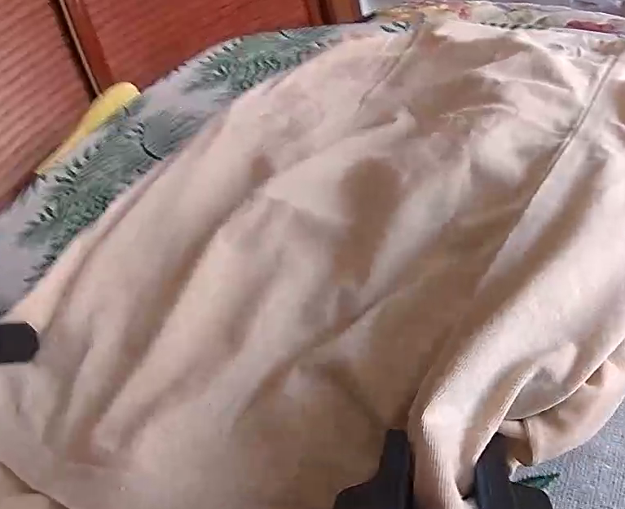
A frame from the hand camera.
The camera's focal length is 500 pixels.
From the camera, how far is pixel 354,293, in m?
Pixel 354,293 sits about 0.227 m away.

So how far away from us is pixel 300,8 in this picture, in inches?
Around 53.2 in.

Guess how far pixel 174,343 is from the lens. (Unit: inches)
Roughly 9.4 in.

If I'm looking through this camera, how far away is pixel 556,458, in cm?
Looks like 15.6 cm.

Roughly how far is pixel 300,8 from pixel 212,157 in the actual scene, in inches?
46.8 in

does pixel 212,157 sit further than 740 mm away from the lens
no

